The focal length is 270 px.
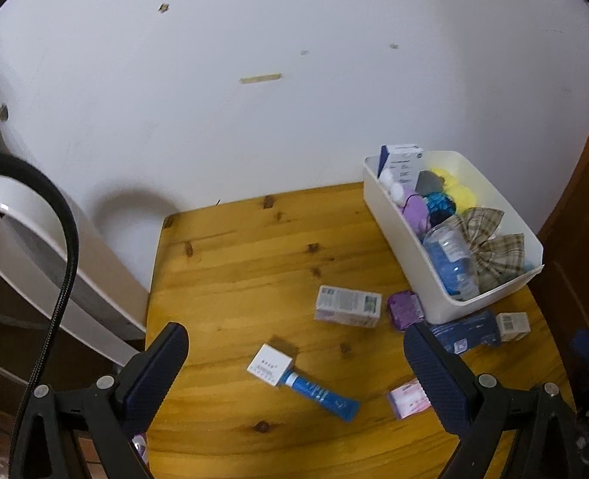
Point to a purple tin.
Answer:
(404,310)

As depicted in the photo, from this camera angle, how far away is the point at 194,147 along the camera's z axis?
0.432m

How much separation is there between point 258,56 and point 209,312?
0.403 meters

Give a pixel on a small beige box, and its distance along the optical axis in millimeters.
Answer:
(512,326), 262 millimeters

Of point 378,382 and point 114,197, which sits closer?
point 378,382

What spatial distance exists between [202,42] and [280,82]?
14.8cm

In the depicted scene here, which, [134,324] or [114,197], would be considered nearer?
[134,324]

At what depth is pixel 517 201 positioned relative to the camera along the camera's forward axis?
2.140ft

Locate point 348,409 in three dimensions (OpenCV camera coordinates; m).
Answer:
(0.063, 0.197, 0.257)

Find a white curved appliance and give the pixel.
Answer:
(33, 255)

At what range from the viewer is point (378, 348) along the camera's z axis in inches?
12.20

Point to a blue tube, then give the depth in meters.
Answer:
(320, 395), 0.270 meters

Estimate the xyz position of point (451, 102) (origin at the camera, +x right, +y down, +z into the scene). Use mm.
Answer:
(322, -285, 420)

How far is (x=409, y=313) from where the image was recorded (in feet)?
1.055

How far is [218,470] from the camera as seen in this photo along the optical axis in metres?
0.213

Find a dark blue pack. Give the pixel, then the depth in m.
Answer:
(467, 331), 0.277 m

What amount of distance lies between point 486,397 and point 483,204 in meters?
0.519

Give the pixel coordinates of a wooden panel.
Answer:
(585, 264)

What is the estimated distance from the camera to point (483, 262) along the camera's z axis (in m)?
0.325

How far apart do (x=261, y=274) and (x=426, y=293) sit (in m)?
0.245

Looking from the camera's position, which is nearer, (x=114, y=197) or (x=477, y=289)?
(x=477, y=289)

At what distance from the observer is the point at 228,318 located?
35.8cm

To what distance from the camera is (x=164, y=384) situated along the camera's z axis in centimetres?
7.7
